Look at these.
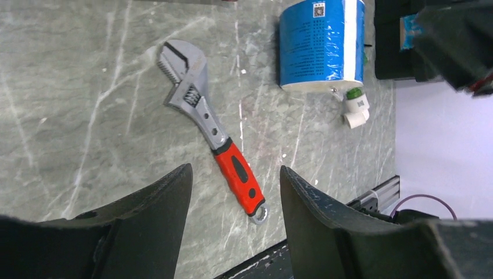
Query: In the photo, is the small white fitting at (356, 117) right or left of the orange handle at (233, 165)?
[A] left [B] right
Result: B
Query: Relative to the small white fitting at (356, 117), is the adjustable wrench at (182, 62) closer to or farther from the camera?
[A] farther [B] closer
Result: B
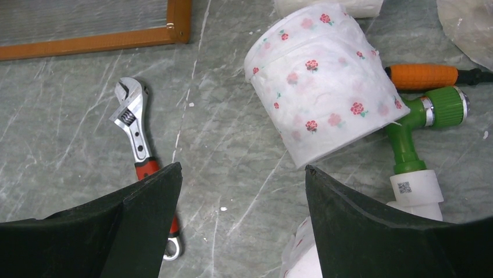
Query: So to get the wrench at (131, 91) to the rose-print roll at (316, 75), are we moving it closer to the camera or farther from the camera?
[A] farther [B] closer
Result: B
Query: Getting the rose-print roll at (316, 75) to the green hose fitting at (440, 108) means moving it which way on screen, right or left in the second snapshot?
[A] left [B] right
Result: B
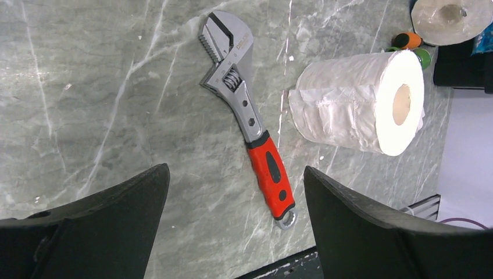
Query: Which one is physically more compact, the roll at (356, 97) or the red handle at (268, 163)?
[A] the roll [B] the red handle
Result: B
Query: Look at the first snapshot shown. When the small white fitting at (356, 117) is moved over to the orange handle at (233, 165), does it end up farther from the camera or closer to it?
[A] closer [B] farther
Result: A
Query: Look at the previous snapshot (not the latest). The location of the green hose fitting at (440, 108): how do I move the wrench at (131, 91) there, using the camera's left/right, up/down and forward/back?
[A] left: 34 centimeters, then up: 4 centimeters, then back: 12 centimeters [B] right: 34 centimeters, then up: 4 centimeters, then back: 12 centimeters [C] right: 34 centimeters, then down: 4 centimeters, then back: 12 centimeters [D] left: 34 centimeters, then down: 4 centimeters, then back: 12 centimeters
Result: C
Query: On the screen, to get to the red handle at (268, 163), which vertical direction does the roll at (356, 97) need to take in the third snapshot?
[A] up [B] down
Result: B
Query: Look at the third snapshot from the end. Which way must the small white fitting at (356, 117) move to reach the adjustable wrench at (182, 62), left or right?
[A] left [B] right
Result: A
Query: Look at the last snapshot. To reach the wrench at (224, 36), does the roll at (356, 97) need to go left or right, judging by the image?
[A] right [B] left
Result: B
